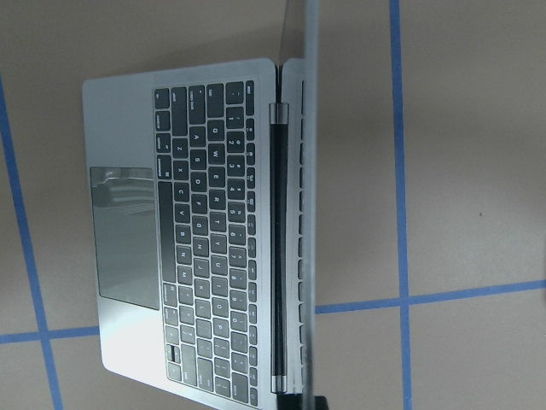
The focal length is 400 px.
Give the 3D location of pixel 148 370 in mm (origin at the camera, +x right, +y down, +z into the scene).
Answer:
(-129, 170, 412)

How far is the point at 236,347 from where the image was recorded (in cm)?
34.9

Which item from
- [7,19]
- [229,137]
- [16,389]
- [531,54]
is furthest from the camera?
[16,389]

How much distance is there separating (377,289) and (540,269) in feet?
0.61

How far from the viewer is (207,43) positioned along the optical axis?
0.39 metres

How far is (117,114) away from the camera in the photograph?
0.38 meters

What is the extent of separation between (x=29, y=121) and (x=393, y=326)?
43.7cm

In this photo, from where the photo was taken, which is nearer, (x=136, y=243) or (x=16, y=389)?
(x=136, y=243)

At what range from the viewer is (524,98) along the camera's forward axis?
41.1cm

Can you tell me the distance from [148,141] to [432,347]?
1.235ft

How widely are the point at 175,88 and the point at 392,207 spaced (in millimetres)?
249

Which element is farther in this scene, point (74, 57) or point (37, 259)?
point (37, 259)

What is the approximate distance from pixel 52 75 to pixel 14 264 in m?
0.20

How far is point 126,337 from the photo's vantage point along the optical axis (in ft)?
1.37

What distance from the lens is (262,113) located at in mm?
310

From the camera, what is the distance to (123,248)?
0.40 meters

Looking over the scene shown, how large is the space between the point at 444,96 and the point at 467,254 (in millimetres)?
171

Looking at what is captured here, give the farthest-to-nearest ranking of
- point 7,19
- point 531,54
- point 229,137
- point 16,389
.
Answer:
point 16,389, point 531,54, point 7,19, point 229,137

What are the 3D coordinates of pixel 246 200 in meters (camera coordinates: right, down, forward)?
(-0.021, -0.005, 0.323)

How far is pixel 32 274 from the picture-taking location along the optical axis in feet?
1.37

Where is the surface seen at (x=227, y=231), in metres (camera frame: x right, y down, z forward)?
(-0.039, 0.021, 0.336)

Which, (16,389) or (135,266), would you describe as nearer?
(135,266)

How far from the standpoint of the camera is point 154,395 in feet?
1.46
